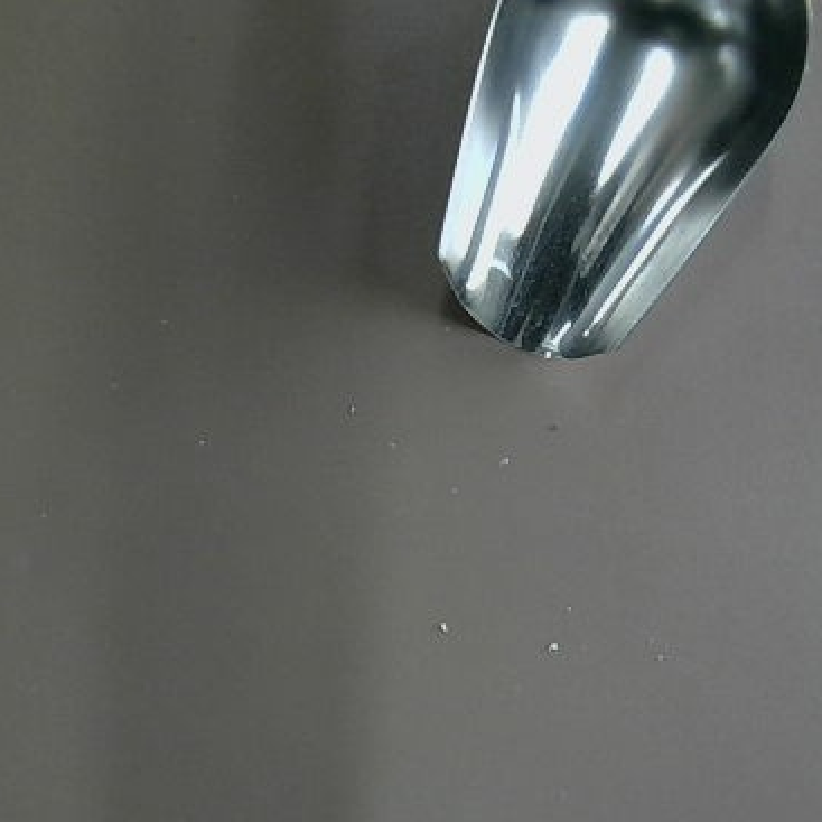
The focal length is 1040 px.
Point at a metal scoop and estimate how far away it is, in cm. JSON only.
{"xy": [619, 164], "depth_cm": 33.4}
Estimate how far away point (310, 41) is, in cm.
35.6
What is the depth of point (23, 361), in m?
0.361
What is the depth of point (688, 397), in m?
0.362
